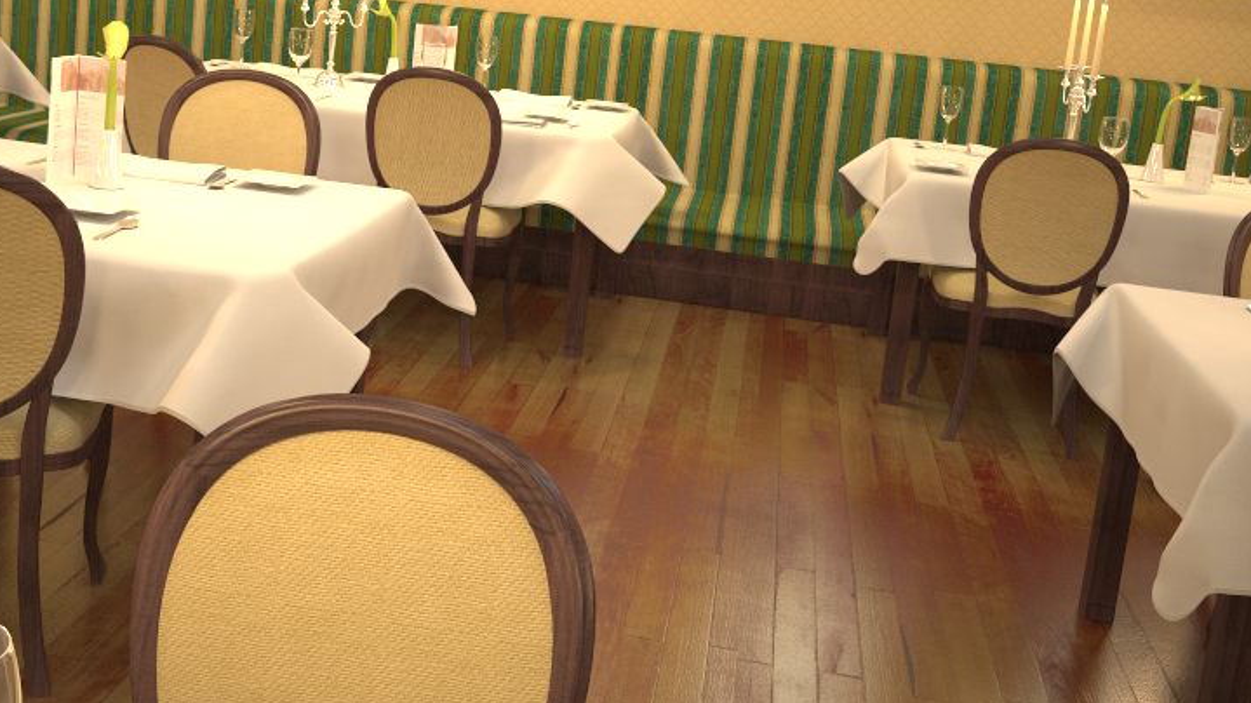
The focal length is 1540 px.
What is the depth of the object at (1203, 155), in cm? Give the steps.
Endpoints: (1209, 107), (1196, 192)
Actual size ≈ 28.6 cm
Size in the image = √((1209 − 1196)² + (192 − 107)²) = 86 px
Distance from the camera = focal length × actual size / size in the image = 1540 × 28.6 / 86 = 512.1 cm
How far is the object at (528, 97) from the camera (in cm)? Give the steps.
Endpoints: (495, 97), (572, 100)
Actual size ≈ 29.2 cm
Size in the image = √((572 − 495)² + (100 − 97)²) = 77 px
Distance from the camera = focal length × actual size / size in the image = 1540 × 29.2 / 77 = 584.0 cm
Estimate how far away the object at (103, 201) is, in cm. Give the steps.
Endpoints: (64, 203), (138, 203)
Actual size ≈ 14.9 cm
Size in the image = 138 − 64 = 74 px
Distance from the camera = focal length × actual size / size in the image = 1540 × 14.9 / 74 = 310.1 cm
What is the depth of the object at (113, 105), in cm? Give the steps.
Endpoints: (114, 20), (105, 190)
Actual size ≈ 36.6 cm
Size in the image = √((114 − 105)² + (190 − 20)²) = 170 px
Distance from the camera = focal length × actual size / size in the image = 1540 × 36.6 / 170 = 331.6 cm
